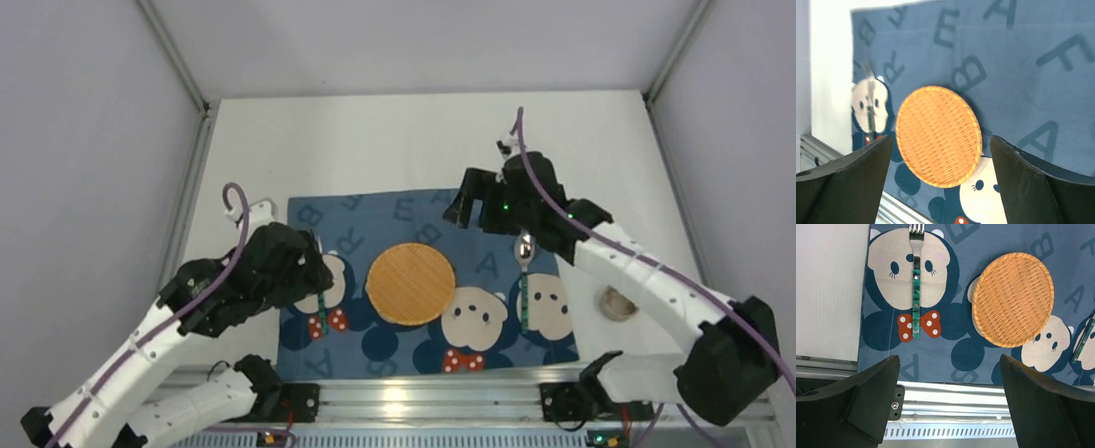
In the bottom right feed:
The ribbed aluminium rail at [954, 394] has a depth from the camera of 38 centimeters.
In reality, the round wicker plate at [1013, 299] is 18 centimeters wide.
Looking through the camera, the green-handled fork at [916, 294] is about 31 centimeters away.
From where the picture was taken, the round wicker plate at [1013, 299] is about 36 centimeters away.
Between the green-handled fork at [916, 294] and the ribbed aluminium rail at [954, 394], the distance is 22 centimeters.
